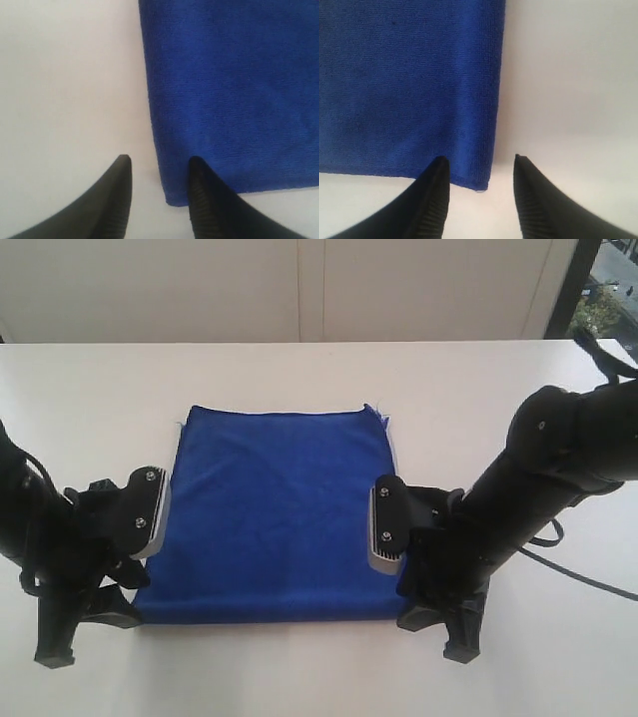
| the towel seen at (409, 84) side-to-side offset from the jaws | 4.3 cm left. |
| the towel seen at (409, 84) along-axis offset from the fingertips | 4.3 cm. |
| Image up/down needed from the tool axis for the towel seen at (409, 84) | Up. |
